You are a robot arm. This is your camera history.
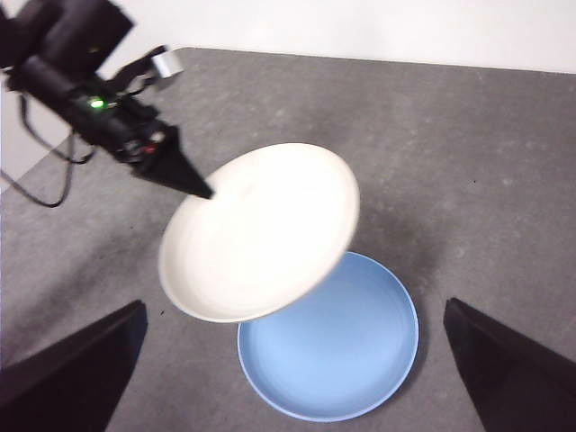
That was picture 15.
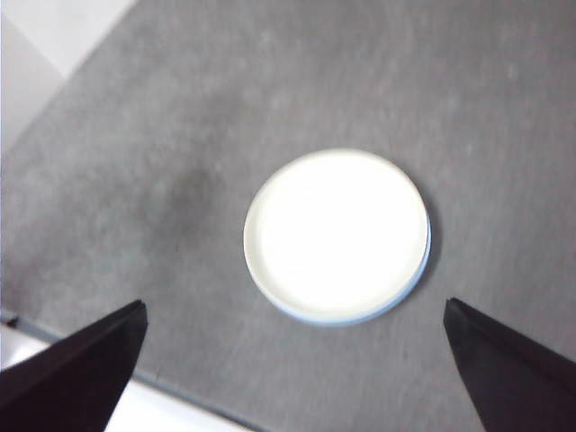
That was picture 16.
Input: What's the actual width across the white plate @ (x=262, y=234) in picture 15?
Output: roughly 19.5 centimetres
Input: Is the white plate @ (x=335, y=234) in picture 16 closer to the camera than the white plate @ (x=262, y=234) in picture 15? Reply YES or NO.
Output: NO
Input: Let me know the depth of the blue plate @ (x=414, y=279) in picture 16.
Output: roughly 40.4 centimetres
